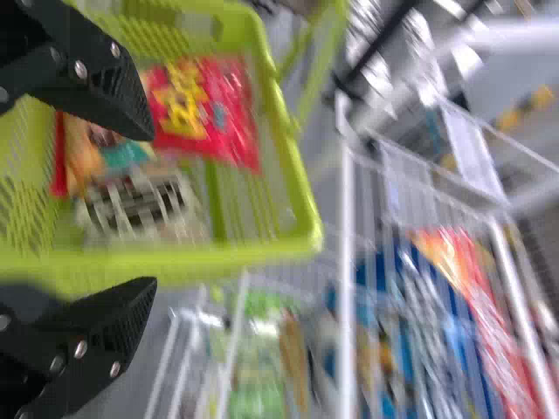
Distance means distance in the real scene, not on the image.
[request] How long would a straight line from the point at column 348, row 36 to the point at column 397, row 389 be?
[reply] 110.6 inches
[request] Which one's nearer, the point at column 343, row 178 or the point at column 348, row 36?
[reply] The point at column 343, row 178
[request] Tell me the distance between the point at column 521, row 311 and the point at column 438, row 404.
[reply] 5.8 inches
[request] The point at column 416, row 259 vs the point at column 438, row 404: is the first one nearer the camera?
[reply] No
